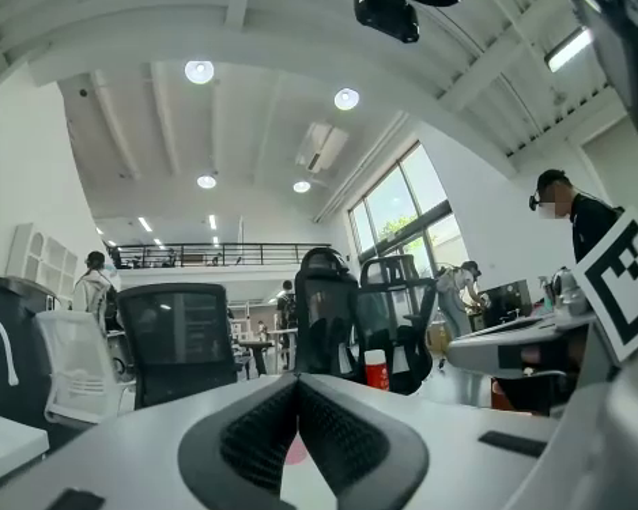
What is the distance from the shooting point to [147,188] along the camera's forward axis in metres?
4.791

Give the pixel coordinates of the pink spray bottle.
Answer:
[294,452]

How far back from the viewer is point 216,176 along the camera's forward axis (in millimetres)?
5579

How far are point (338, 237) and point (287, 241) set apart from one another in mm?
1553

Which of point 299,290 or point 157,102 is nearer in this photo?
point 299,290

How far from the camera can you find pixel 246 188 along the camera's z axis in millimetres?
5941

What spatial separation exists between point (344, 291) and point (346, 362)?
360 mm

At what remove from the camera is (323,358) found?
0.906 meters

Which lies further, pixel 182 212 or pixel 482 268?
pixel 182 212

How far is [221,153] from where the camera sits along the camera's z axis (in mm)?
4894

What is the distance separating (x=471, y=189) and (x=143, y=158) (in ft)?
25.445

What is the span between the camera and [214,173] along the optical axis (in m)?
5.410

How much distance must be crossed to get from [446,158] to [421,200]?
108.5 cm

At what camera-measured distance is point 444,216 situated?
12.617ft

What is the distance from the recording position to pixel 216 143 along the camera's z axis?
453.3 cm

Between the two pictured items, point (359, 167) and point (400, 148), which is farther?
point (359, 167)

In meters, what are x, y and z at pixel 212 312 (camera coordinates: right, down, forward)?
(-0.398, 0.215, 0.693)

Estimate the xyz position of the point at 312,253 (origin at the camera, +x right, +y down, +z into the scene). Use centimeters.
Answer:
(-3.3, -0.7, 103.5)
